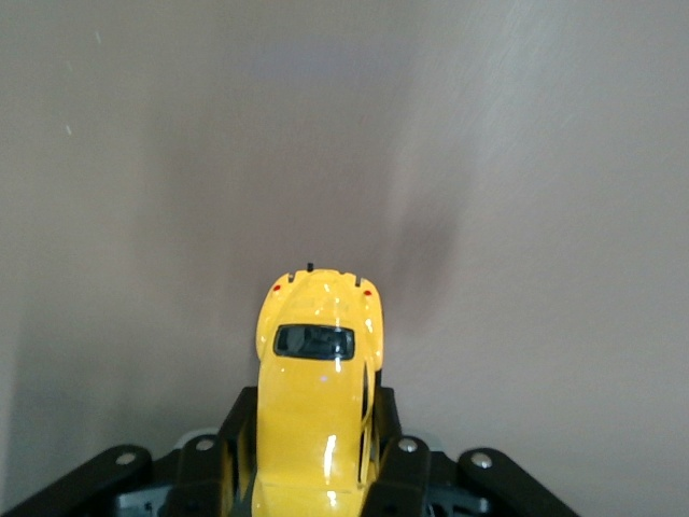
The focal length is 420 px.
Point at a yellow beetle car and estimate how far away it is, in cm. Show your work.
Location: (319, 331)
Edge pixels: (258, 390), (373, 393)
Size in pixels = √((373 - 258)² + (393 - 390)²) = 115 px
Actual size ≈ 3.8 cm
Depth = focal length · actual size / size in pixels = 420 · 3.8 / 115 = 13.9 cm
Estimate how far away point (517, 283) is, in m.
0.18
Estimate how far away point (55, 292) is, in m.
0.20
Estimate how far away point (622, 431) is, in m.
0.19
